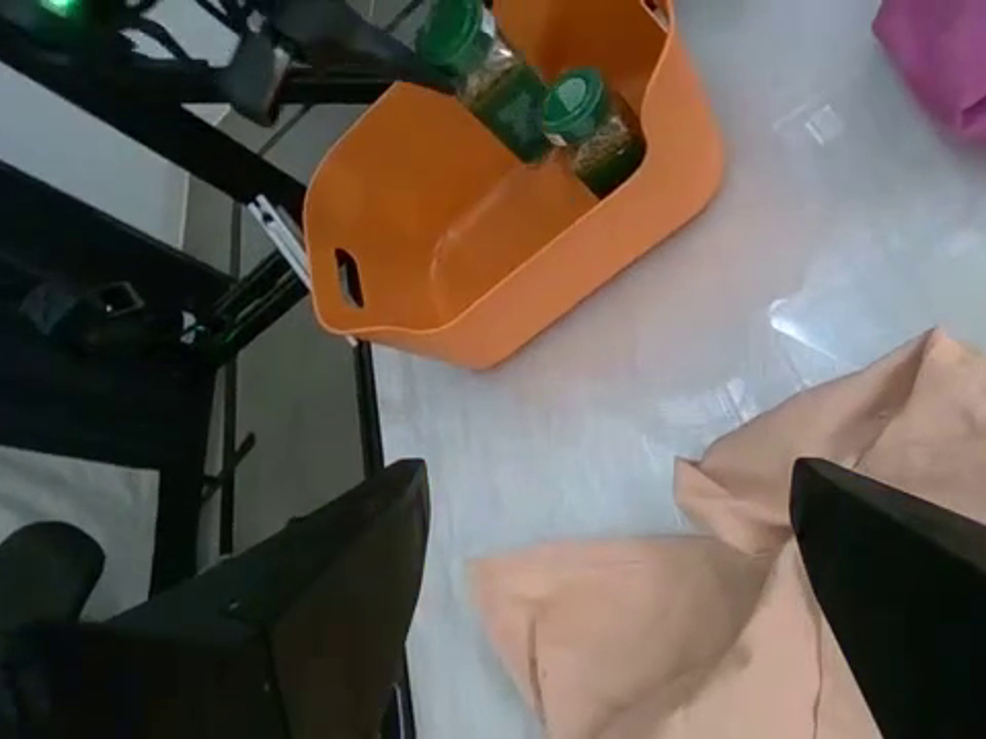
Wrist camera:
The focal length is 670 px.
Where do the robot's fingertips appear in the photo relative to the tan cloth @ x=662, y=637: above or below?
In the photo, the robot's fingertips are above the tan cloth @ x=662, y=637.

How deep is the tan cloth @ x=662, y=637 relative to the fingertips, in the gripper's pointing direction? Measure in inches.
7.0 in along the approach axis.

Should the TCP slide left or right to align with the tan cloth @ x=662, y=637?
The answer is right.

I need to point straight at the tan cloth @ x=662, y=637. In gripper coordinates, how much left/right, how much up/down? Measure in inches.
Move 1.8 in to the right and 7.5 in down.

